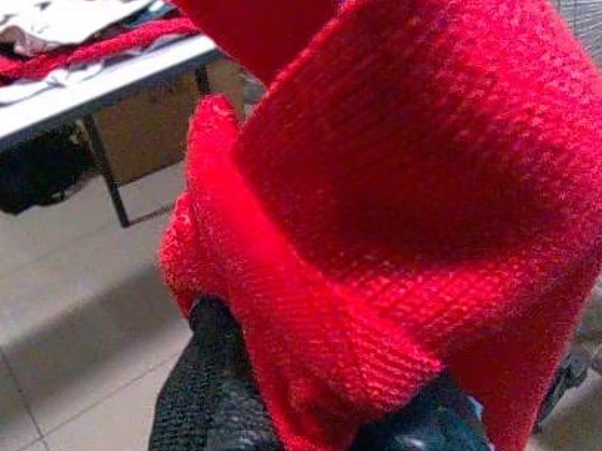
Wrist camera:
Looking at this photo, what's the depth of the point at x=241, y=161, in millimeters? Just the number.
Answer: 61
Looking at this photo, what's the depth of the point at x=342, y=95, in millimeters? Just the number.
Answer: 55
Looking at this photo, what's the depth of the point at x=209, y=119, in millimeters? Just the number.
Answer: 68
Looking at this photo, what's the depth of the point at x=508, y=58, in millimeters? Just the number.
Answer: 56
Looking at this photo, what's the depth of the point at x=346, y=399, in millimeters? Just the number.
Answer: 56
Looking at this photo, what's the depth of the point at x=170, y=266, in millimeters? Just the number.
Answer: 81
